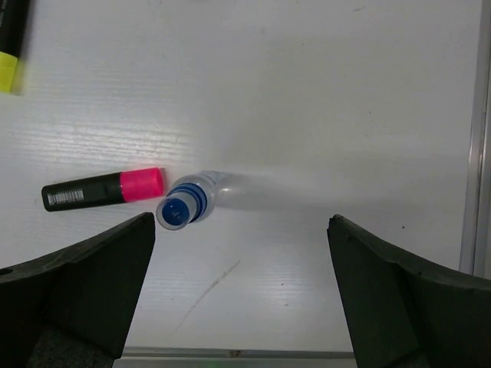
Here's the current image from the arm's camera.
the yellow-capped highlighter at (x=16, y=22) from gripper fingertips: 27 cm
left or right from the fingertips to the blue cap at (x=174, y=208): left
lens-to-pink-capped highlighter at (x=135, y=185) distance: 26 cm
